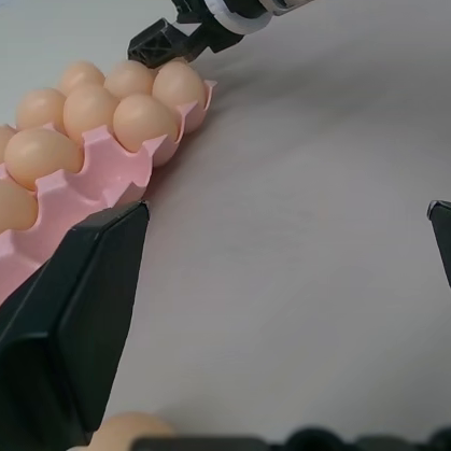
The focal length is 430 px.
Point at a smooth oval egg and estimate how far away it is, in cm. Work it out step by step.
Pixel: (37, 152)
Edge pixels: (6, 169), (73, 142)
Apparent span = √((73 − 6)² + (169 − 142)²) = 72 px
True span ≈ 4.0 cm
Depth = focal length × true span ÷ apparent span = 430 × 4.0 ÷ 72 = 23.9 cm
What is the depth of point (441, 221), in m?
0.098
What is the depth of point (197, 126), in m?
0.315
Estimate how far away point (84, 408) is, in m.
0.067
